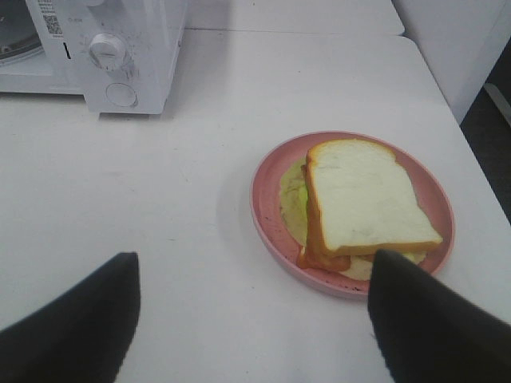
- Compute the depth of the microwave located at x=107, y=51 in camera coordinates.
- 42.8 cm.
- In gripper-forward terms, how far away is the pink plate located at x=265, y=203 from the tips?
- Roughly 29.1 cm ahead of the tips.
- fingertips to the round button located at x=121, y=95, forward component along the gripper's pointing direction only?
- Around 39.6 cm forward.
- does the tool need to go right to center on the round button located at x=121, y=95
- No
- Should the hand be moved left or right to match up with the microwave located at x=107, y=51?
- The answer is left.
